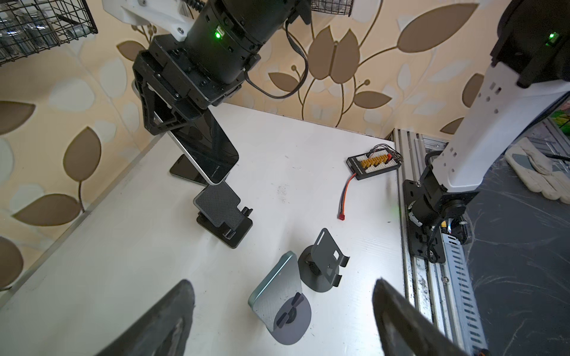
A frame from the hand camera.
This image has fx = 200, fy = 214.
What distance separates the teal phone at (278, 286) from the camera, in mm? 236 mm
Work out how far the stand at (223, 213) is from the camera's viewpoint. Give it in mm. 376 mm
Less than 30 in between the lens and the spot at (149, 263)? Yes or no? Yes
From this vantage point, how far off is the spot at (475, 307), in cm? 37.4 cm
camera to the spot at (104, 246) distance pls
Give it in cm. 41.3 cm
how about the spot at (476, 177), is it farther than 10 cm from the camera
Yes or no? Yes
